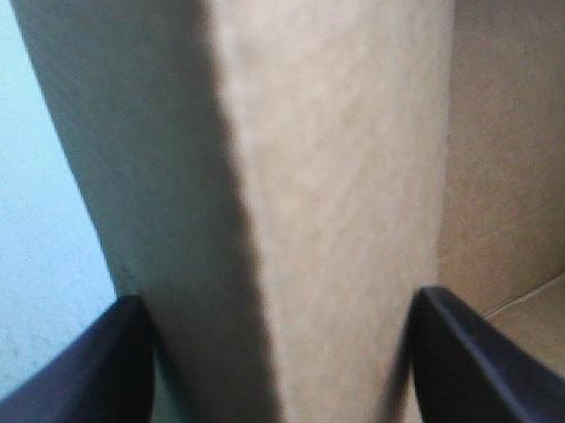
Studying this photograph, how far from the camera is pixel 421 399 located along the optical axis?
116 mm

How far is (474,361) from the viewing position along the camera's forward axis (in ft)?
0.294

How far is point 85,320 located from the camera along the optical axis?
0.368 meters

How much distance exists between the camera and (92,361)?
9.0 centimetres

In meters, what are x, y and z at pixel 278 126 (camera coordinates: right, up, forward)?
(0.000, 0.009, 0.061)

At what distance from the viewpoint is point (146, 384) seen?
4.36 inches

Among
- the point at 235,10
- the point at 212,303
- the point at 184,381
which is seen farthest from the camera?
the point at 184,381

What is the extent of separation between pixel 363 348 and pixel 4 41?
45.0 centimetres

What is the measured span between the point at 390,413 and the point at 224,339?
0.053 metres

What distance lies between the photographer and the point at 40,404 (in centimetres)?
8.0

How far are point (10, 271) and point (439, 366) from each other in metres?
0.321

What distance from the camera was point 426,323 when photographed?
4.36 inches

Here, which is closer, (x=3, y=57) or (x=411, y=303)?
(x=411, y=303)

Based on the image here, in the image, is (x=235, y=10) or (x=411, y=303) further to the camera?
(x=411, y=303)

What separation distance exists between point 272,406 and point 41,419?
2.9cm

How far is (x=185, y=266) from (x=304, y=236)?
21mm

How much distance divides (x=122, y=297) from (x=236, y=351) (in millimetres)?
43

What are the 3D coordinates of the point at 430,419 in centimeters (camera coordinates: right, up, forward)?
(2.7, -3.8, 11.2)

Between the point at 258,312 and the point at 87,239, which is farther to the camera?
the point at 87,239

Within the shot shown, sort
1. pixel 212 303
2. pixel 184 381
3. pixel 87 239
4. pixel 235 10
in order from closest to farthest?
pixel 235 10, pixel 212 303, pixel 184 381, pixel 87 239

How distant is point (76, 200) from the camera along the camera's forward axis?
1.343ft

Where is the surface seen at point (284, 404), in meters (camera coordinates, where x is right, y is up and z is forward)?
(0.000, -0.024, 0.077)

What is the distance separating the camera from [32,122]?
1.399 ft
